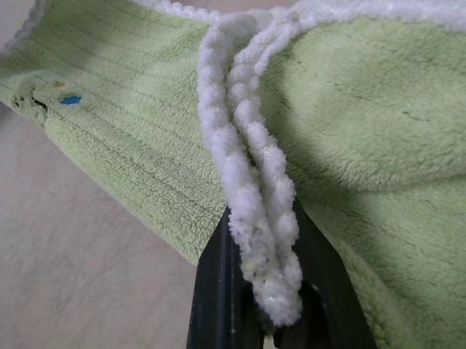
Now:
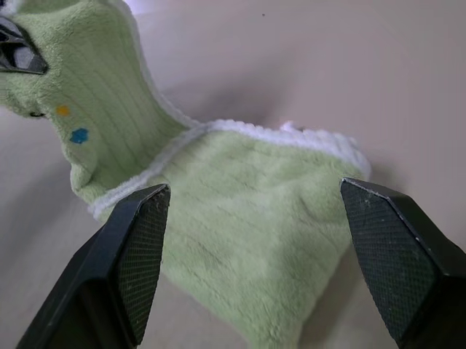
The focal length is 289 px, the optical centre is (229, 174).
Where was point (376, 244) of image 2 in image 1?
on the gripper
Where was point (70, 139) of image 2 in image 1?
moved
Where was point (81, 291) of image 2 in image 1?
on the gripper
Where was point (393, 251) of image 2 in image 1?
on the gripper
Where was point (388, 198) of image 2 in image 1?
on the gripper
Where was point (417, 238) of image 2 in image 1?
on the gripper
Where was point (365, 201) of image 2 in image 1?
on the gripper
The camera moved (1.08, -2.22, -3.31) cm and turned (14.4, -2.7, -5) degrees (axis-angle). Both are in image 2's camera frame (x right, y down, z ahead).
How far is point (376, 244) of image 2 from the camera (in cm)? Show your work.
Match in image 1: it moves with the camera, so can't triangulate
Estimated depth ~ 7.9 cm
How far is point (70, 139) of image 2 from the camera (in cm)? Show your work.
Match in image 1: it moved, so can't triangulate
Estimated depth ~ 19.9 cm
